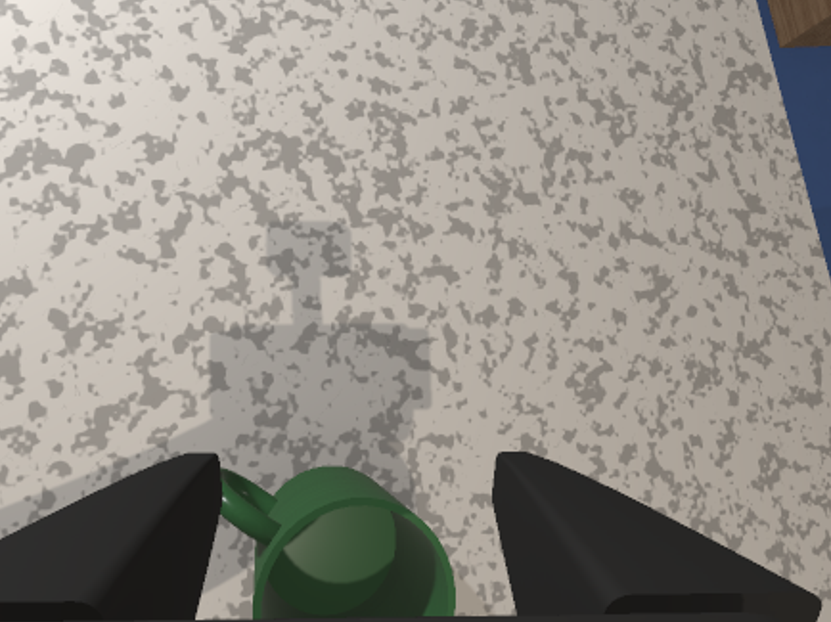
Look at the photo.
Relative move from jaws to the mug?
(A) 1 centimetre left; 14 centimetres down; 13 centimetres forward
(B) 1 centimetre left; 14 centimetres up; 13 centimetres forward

A

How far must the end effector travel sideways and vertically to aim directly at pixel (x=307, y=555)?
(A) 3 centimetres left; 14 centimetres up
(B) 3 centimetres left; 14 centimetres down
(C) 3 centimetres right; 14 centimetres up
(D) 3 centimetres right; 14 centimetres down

B

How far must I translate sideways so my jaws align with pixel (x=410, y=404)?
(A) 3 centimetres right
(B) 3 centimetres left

A

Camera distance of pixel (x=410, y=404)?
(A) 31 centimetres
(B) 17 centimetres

A

